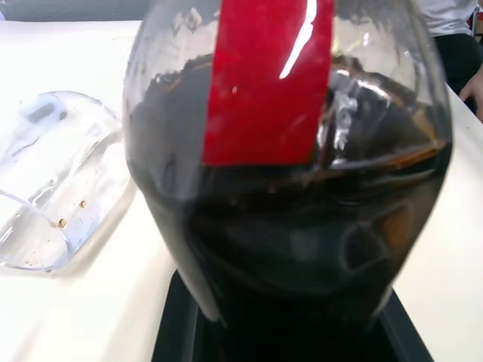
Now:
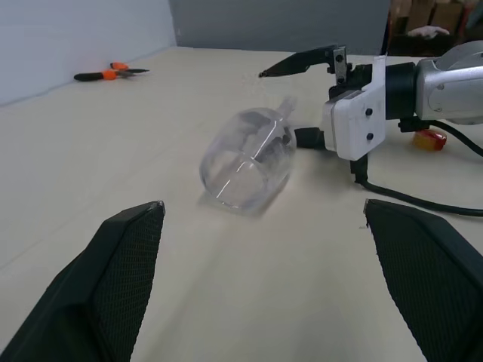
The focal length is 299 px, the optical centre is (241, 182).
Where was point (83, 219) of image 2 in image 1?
out of view
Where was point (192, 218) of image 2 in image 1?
out of view
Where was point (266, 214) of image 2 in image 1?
[95, 270]
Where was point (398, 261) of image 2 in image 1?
on the gripper
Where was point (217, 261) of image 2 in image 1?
out of view
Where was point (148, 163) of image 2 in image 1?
out of view
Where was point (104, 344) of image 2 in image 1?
on the gripper
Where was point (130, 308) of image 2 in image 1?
on the gripper
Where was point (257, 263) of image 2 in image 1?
out of view
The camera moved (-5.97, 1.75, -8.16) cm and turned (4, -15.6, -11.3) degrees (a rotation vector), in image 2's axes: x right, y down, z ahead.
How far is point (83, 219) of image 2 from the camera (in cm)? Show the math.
Same point in image 1: out of view, so can't triangulate
Depth by eye ~ 24.8 cm
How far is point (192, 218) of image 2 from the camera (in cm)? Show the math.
Same point in image 1: out of view, so can't triangulate
Depth by eye ~ 24.1 cm
